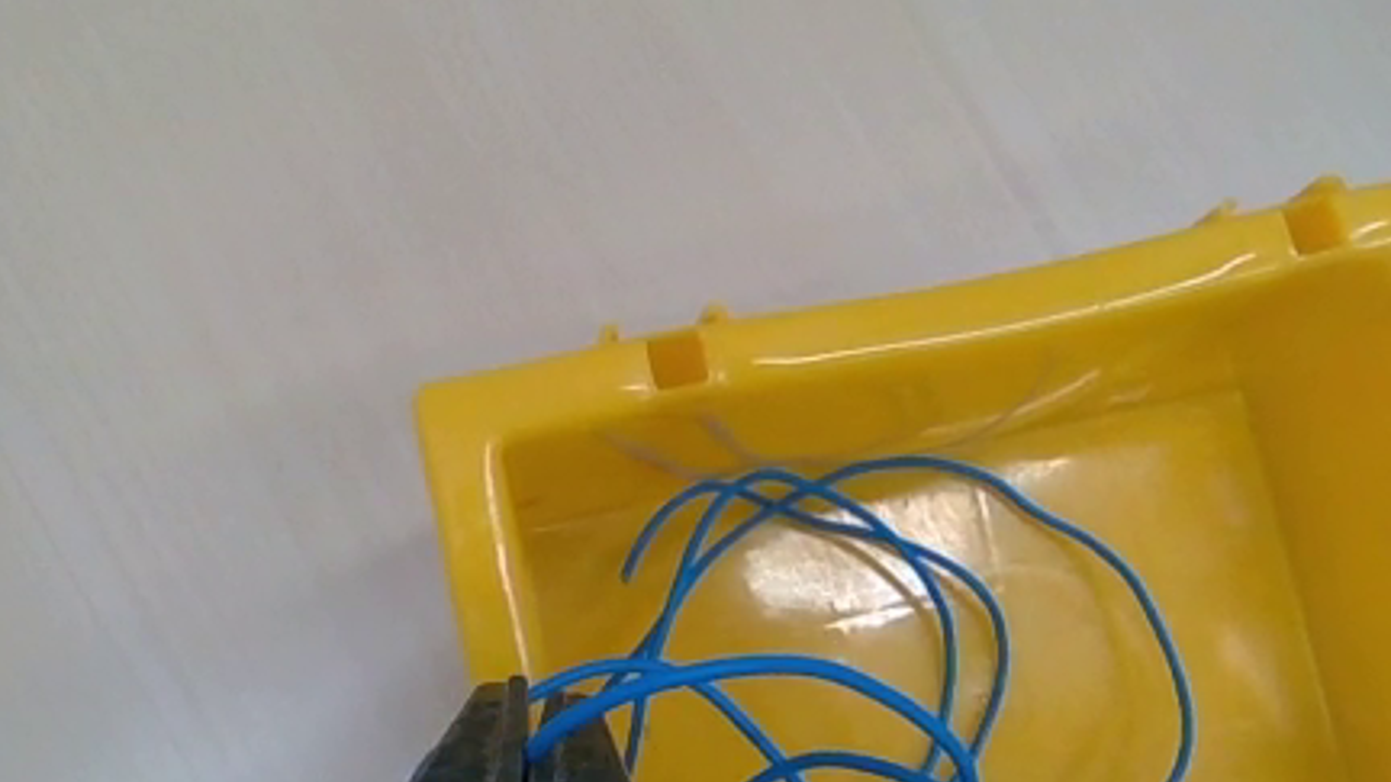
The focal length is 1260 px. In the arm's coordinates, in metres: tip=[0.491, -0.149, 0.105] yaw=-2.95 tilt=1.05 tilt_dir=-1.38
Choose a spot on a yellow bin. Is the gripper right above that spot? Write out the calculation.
Yellow bin: pixel (1247, 394)
Spot straight below the gripper: (554, 737)
Offset right in the picture ≈ 0.133 m
Offset up in the picture ≈ 0.065 m
Picture right, in the arm's axes = (cos(yaw), sin(yaw)) = (cos(-2.95), sin(-2.95)) = (-0.982, -0.190)
Picture up, in the arm's axes = (-sin(yaw), cos(yaw)) = (0.190, -0.982)
Move = offset right * picture right + offset up * picture up = 0.133 * (-0.982, -0.190) + 0.065 * (0.190, -0.982) = (-0.118, -0.089) m
Goal = tip + move = (0.491, -0.149) + (-0.118, -0.089) = (0.373, -0.238) m
Distance to move = sqrt((-0.118)^2 + (-0.089)^2) = 0.148 m
Lined up (within 0.02 m)? 0.148 >= 0.02, so no
